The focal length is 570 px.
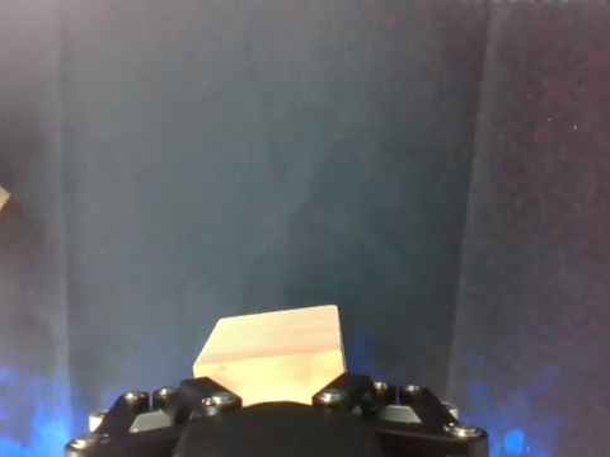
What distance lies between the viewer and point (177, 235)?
31.5cm

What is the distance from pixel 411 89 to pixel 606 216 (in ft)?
0.399

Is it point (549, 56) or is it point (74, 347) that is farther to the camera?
point (74, 347)

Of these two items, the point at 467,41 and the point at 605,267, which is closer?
the point at 467,41

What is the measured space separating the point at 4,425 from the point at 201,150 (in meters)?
0.207

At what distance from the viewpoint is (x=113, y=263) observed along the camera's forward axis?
1.049 feet

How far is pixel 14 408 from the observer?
1.114 ft

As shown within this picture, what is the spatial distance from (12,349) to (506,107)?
306 millimetres

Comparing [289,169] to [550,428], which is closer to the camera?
[289,169]

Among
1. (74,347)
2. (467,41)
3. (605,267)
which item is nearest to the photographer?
(467,41)

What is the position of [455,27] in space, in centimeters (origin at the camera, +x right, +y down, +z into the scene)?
(7.5, -10.0, 28.9)

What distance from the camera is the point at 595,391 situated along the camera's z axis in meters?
0.324

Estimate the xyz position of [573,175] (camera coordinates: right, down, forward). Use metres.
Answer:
(0.138, -0.027, 0.301)

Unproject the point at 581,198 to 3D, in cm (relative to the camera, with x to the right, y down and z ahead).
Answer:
(14.3, -1.6, 30.3)

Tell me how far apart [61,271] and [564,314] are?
10.97 inches

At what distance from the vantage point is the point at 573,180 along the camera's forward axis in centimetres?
30.2

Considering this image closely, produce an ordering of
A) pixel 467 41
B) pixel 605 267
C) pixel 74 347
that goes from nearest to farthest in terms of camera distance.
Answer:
pixel 467 41
pixel 605 267
pixel 74 347

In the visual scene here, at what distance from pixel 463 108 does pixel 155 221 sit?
0.571 ft

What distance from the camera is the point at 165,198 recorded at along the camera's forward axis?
31.2 centimetres

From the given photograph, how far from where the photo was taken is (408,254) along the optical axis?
1.026 feet

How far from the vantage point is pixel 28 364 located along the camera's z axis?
0.334 meters

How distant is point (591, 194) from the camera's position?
30.3cm

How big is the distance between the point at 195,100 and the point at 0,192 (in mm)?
118
